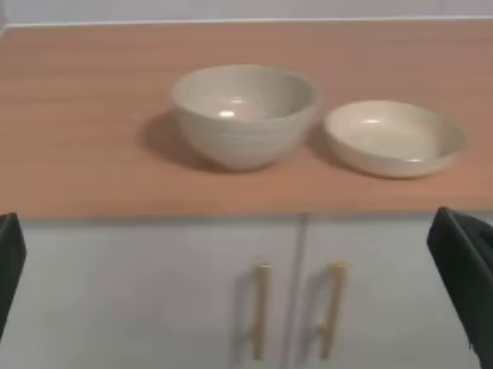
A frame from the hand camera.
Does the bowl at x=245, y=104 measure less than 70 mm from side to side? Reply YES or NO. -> NO.
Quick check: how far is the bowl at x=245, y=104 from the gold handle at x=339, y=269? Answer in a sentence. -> The bowl at x=245, y=104 and the gold handle at x=339, y=269 sit about 20.2 cm from each other.
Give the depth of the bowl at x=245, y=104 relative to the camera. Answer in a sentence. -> The estimated depth of the bowl at x=245, y=104 from the camera is 59.7 cm.
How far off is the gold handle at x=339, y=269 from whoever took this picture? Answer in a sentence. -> The distance between the lens and the gold handle at x=339, y=269 is 57.5 cm.
